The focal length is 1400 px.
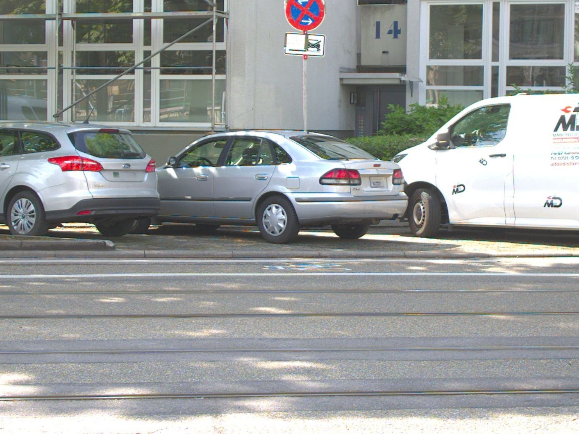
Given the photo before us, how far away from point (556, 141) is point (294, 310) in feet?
24.9

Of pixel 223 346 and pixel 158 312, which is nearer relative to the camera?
pixel 223 346

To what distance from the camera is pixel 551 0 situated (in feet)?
101

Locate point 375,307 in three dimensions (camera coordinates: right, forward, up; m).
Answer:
(0.70, 11.43, -0.73)

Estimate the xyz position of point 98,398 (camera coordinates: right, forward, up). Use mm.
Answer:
(-1043, 7636, -982)

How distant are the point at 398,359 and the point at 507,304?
2.92m

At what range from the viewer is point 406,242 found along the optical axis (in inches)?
724

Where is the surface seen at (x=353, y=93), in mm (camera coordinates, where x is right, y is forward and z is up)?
(1451, 31842, 2776)

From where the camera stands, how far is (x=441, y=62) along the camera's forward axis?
31649 millimetres

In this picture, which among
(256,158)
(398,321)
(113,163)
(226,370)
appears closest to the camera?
(226,370)

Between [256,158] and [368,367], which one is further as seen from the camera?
[256,158]

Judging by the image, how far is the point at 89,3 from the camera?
31186 millimetres

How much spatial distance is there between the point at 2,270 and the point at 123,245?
208 centimetres

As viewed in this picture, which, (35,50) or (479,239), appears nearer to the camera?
(479,239)

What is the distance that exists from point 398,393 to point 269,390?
2.37 feet

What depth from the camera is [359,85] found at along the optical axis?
3226cm

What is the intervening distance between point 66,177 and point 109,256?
160cm

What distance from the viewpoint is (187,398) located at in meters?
7.69

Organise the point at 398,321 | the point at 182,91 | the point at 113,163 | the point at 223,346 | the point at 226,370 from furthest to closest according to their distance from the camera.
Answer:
the point at 182,91 > the point at 113,163 > the point at 398,321 > the point at 223,346 > the point at 226,370

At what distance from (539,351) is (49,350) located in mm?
3231

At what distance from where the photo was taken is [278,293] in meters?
12.2

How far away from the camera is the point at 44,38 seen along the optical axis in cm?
2924

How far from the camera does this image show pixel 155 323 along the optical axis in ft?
34.1
